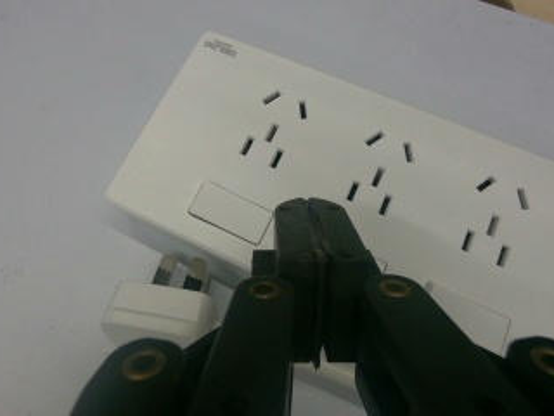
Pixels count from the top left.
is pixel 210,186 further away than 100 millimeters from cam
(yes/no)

Yes.

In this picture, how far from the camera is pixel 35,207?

About 168 millimeters.

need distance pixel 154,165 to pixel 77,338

About 78 millimeters.

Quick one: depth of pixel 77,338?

About 151 millimeters.

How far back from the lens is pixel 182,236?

About 138 millimeters.

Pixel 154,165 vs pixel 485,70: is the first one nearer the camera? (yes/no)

Yes.

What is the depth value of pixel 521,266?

About 131 millimeters.

